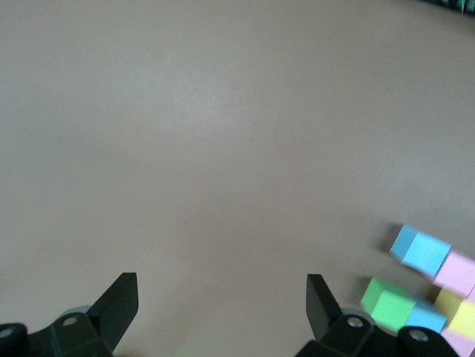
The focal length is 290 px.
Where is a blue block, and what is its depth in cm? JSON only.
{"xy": [419, 251], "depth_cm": 50.8}
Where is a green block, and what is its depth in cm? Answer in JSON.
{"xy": [387, 301], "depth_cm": 53.1}
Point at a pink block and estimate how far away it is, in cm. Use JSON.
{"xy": [456, 275], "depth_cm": 50.4}
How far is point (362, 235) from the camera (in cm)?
58.2
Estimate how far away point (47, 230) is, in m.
0.68
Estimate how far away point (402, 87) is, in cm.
54.3
